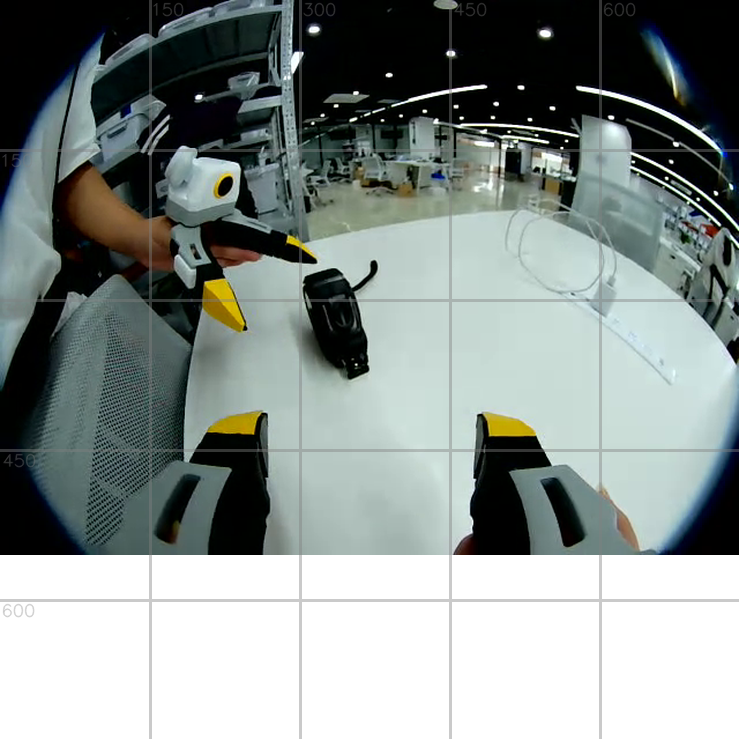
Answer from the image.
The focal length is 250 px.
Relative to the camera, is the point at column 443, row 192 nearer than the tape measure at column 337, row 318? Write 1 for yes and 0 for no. 0
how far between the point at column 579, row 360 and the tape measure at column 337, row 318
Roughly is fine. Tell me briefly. They're about 0.3 m apart.
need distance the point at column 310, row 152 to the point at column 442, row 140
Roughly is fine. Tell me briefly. Around 3.1 m.
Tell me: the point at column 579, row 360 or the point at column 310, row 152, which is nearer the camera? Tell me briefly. It's the point at column 579, row 360.
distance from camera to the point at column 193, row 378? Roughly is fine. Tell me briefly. Somewhere near 0.2 m.
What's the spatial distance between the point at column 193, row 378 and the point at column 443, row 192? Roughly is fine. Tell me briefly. I'd say 4.5 m.
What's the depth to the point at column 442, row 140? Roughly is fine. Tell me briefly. Roughly 4.8 m.
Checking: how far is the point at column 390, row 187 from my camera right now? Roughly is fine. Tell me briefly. 4.3 m.
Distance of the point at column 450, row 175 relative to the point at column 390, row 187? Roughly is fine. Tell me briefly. 1.2 m
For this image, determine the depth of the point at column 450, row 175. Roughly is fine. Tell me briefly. That's 4.2 m.
